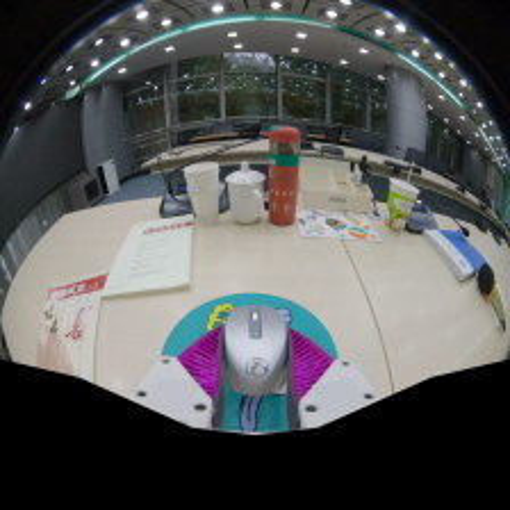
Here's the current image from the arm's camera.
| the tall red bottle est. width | 5.7 cm |
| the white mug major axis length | 14.1 cm |
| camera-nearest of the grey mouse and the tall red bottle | the grey mouse |
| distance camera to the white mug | 41.2 cm |
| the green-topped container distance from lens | 37.9 cm |
